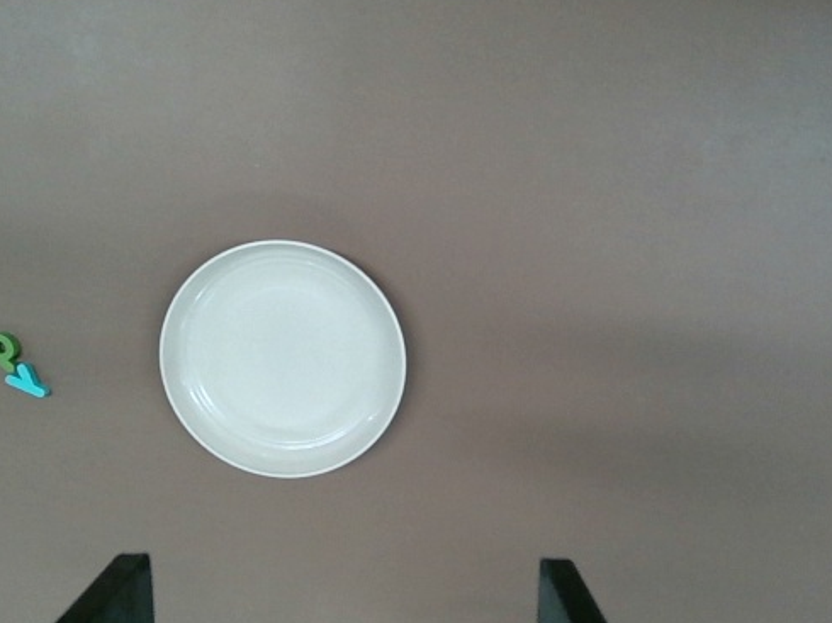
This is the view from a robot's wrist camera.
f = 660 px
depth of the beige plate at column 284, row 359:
54.6 cm
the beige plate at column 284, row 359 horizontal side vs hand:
left
